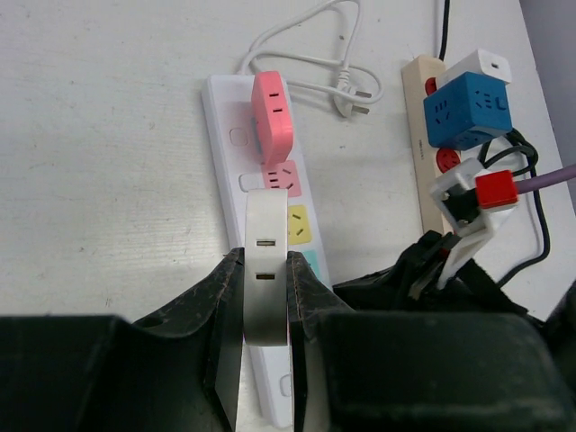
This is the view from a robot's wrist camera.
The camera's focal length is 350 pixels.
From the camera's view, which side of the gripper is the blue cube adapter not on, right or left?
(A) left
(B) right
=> A
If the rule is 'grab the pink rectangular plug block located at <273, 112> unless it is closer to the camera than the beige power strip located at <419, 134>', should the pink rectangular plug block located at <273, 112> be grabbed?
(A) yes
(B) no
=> B
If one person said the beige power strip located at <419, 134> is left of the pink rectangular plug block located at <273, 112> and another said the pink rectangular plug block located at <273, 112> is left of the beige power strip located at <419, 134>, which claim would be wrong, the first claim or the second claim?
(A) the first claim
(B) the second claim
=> A
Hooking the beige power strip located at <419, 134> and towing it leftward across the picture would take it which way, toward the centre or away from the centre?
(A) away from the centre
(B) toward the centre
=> B
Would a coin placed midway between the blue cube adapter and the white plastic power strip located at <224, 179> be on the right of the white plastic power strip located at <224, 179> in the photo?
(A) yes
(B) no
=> A
